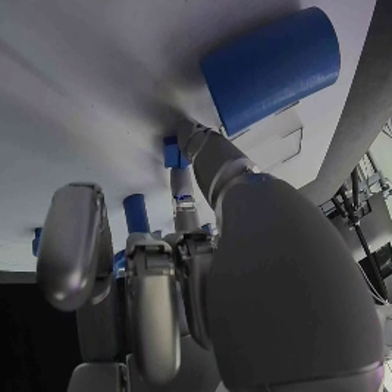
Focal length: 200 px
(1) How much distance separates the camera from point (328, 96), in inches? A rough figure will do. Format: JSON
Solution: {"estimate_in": 5}
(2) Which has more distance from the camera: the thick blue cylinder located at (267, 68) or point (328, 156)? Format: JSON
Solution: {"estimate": "point (328, 156)"}
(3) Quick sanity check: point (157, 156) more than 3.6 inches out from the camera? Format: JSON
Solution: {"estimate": true}
